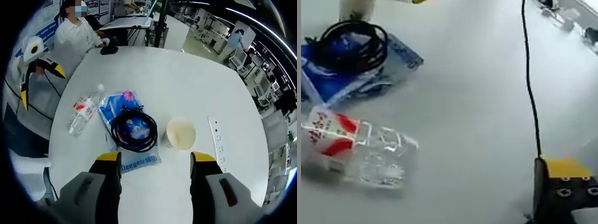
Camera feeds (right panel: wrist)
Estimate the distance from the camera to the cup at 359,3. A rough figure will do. 34 centimeters
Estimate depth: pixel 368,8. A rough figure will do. 36 centimeters
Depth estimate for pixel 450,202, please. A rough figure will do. 26 centimeters
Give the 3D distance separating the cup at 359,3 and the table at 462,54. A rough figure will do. 24 centimeters
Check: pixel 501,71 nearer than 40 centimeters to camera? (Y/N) N
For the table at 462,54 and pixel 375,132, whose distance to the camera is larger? the table at 462,54
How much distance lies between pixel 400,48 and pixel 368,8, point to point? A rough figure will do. 9 centimeters
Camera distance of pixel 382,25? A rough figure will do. 45 centimeters
